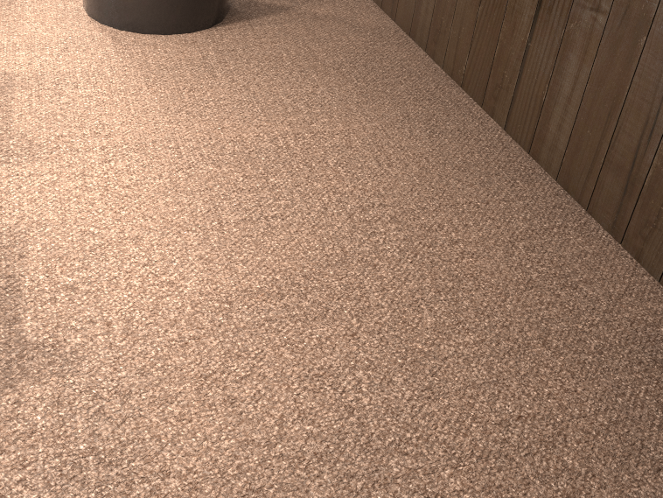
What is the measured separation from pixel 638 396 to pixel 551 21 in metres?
1.55

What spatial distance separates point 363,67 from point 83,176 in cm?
164

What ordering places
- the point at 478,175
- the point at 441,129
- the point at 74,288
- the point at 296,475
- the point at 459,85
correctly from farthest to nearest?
1. the point at 459,85
2. the point at 441,129
3. the point at 478,175
4. the point at 74,288
5. the point at 296,475

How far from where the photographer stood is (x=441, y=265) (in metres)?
2.69

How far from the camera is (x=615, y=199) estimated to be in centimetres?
290

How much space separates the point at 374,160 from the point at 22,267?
4.70 ft

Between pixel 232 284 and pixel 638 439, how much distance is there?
4.11 ft

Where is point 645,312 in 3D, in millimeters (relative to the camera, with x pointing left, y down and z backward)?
(-1046, 205, -2630)

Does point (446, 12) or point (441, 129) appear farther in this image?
point (446, 12)

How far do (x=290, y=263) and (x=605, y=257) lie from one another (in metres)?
1.16

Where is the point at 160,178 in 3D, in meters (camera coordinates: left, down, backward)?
(0.65, -0.27, -2.89)

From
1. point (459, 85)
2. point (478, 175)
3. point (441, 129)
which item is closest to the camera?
point (478, 175)

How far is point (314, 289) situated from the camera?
2514mm

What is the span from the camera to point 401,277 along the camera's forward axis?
261 centimetres

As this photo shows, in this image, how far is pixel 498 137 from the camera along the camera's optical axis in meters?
3.46

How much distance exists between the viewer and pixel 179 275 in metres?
2.49

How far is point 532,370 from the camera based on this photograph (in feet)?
7.73

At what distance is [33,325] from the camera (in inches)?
88.5

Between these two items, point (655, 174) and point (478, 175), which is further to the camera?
point (478, 175)

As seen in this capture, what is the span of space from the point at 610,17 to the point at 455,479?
1.75 m

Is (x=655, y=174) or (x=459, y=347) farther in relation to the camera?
(x=655, y=174)

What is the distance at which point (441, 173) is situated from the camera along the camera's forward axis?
3.16m

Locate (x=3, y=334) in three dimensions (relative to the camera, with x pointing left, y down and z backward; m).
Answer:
(0.92, 0.23, -2.20)
